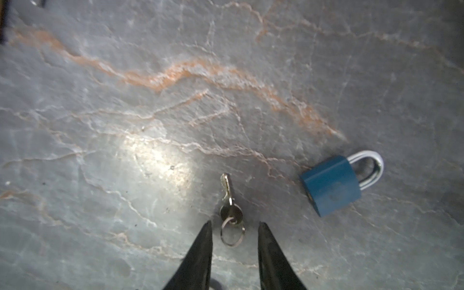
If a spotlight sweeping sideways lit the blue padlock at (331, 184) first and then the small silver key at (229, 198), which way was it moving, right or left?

Left

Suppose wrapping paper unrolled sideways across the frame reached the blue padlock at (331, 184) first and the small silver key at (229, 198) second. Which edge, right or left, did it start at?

Right

